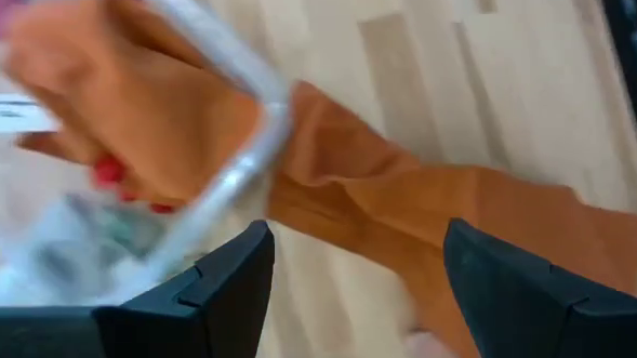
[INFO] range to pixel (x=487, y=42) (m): 0.341
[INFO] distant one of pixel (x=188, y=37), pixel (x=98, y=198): pixel (x=98, y=198)
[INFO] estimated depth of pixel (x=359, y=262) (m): 0.350
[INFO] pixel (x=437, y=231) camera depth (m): 0.270
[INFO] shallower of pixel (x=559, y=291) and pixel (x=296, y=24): pixel (x=559, y=291)
